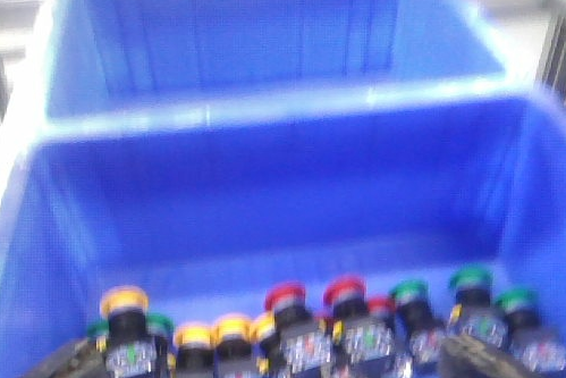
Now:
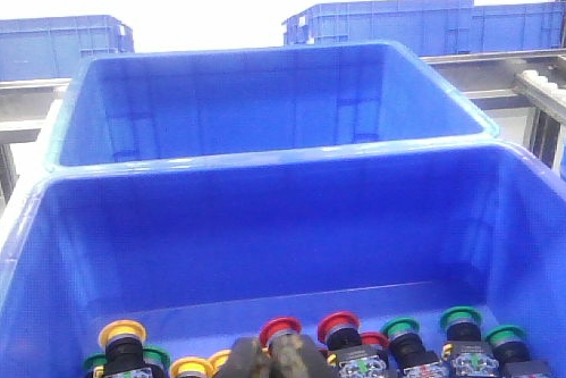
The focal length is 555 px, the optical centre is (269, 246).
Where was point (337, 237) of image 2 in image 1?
[345, 193]
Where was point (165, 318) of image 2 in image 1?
[167, 278]
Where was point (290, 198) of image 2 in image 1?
[296, 155]
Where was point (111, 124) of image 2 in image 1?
[103, 52]
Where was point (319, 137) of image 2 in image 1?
[327, 64]
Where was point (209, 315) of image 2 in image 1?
[212, 271]
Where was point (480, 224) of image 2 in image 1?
[497, 178]
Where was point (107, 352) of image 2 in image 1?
[109, 325]
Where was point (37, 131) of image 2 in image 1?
[23, 49]
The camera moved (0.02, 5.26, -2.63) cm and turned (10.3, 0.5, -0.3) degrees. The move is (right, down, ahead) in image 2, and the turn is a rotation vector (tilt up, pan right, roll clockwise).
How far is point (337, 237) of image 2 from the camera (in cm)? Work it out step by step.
Same point in image 1: (345, 193)
Lens distortion: small
Without the rotation = (345, 193) rotated by (-10.3, -0.5, 0.3) degrees = (340, 293)
Disparity in y = 293 − 237 = 56 px
Pixels from centre = 293 − 246 = 47 px
Depth = (focal length × move down − pixels from centre × move ahead) ÷ disparity = (555 × 5.26 − 47 × (-2.63)) ÷ 56 = (2919.3 − (-123.61)) ÷ 56 = 3042.91 ÷ 56 = 54.3 cm
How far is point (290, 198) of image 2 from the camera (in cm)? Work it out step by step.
Same point in image 1: (296, 155)
Lens distortion: small
Without the rotation = (296, 155) rotated by (-10.3, -0.5, 0.3) degrees = (291, 256)
Disparity in y = 256 − 198 = 58 px
Pixels from centre = 256 − 246 = 10 px
Depth = (focal length × move down − pixels from centre × move ahead) ÷ disparity = (555 × 5.26 − 10 × (-2.63)) ÷ 58 = (2919.3 − (-26.3)) ÷ 58 = 2945.6 ÷ 58 = 50.8 cm
